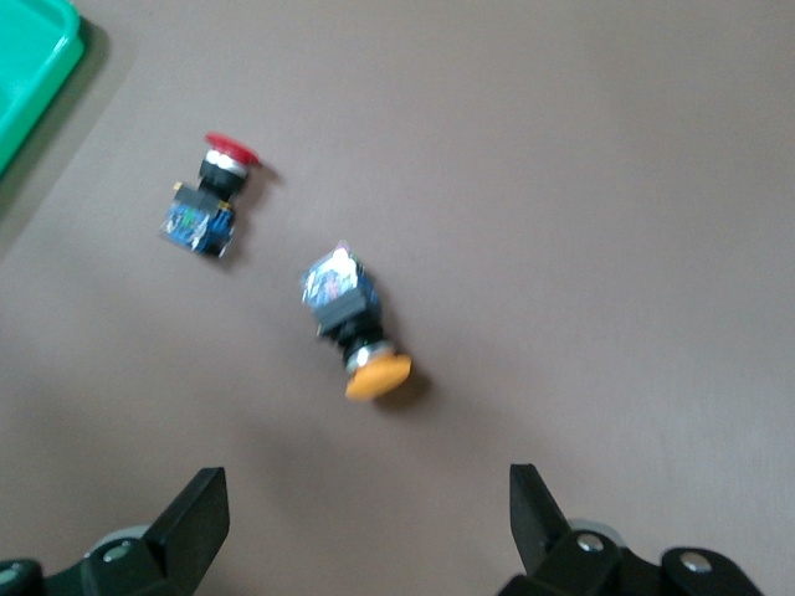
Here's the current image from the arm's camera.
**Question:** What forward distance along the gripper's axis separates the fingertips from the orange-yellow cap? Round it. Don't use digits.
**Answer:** Three inches.

